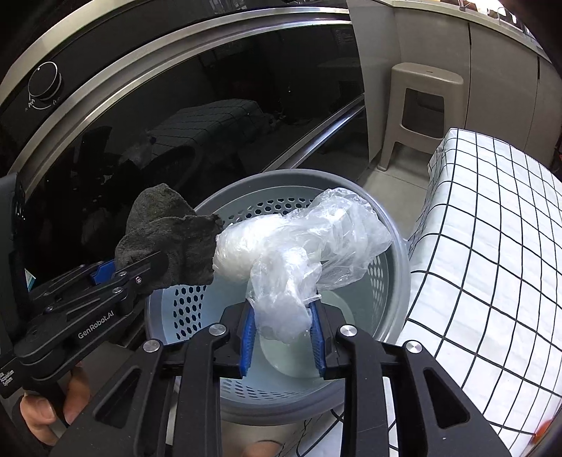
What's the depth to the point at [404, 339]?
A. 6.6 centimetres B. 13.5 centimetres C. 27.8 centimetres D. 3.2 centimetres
B

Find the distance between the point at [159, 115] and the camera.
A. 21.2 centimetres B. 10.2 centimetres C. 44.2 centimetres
A

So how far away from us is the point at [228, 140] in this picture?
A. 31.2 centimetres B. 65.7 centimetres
A

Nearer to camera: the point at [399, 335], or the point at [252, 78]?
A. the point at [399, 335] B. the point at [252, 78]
A

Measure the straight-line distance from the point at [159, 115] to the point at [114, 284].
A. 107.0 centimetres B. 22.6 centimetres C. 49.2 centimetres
B

